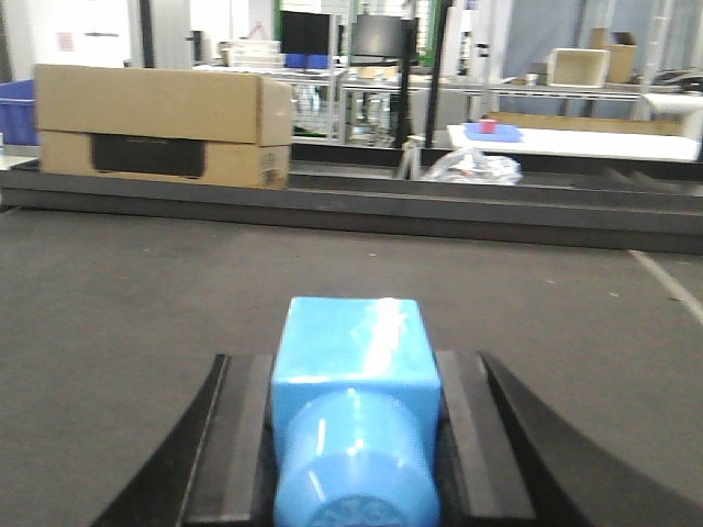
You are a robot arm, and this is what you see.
1. If I'm looking through this camera, how far away is the cardboard box located at (x=155, y=125), in inches? Round it.
Roughly 42 inches.
2. how far is the cardboard box located at (x=155, y=125) from the blue block located at (x=354, y=331) in real life
I need it in inches. Round it.
Somewhere around 42 inches.
3. From the camera's point of view, which is nearer: the blue block located at (x=354, y=331) or the blue container located at (x=17, y=110)?
It looks like the blue block is nearer.
4. Is the point at (x=187, y=219) nearer to the point the photo was taken from than the point at (x=191, y=499)?
No
5. What is the depth value of the point at (x=77, y=395), in inches? Round it.
23 inches or so.
